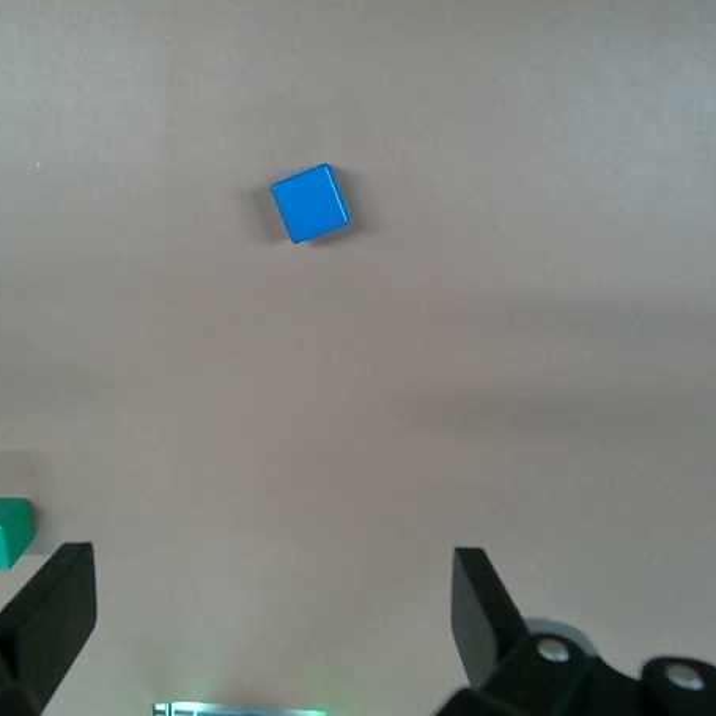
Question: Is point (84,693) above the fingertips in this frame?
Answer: no

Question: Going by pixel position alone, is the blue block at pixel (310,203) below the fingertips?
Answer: no

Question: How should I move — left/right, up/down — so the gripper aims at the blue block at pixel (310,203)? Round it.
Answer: 1 centimeter right, then 13 centimeters up

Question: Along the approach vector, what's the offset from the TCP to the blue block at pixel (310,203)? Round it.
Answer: ~33 centimeters

